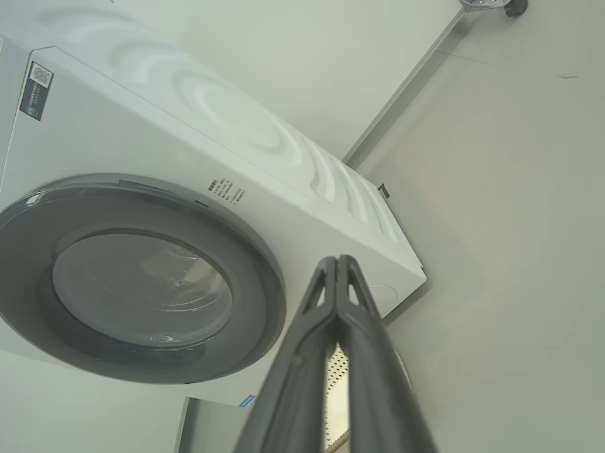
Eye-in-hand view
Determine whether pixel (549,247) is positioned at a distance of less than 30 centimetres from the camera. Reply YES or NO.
NO.
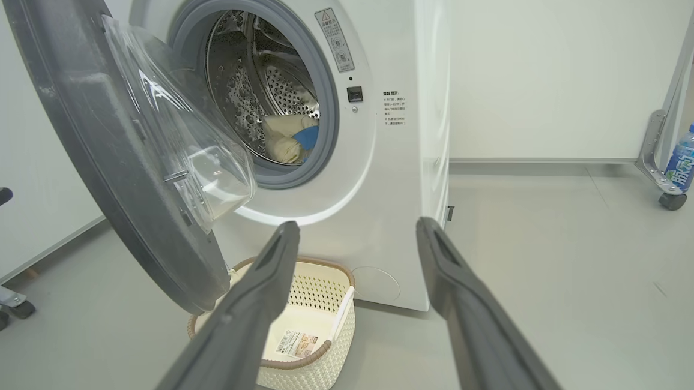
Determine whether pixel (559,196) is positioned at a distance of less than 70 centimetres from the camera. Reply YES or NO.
NO.
